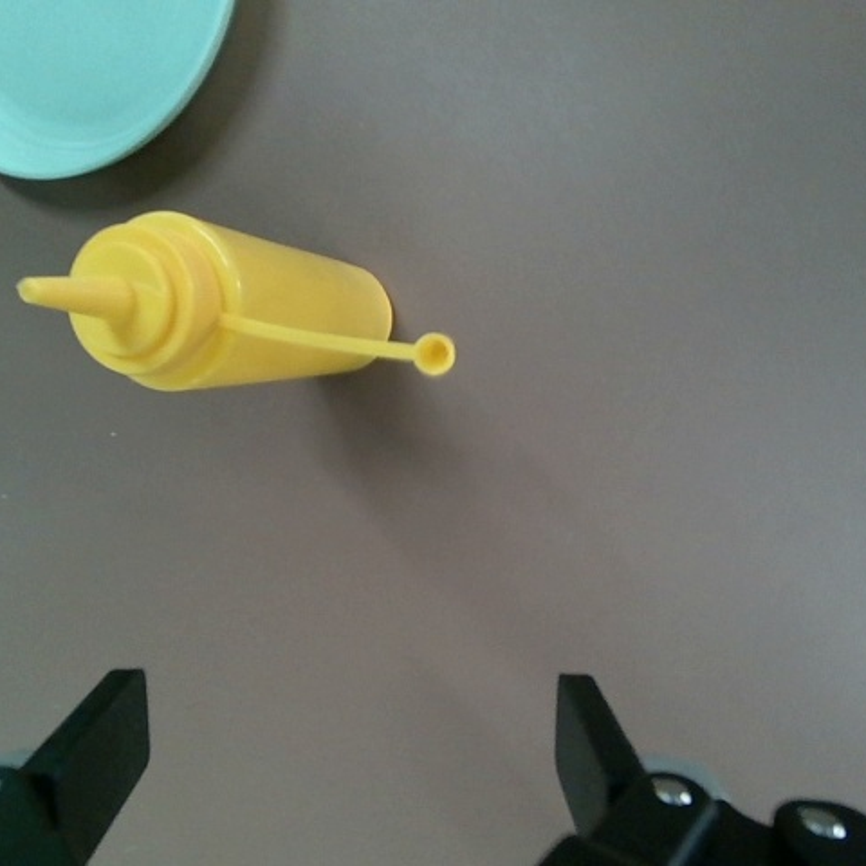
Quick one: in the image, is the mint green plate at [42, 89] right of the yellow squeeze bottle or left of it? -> left
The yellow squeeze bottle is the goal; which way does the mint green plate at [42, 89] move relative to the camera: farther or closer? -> closer
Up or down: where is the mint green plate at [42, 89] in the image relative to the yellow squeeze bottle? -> up
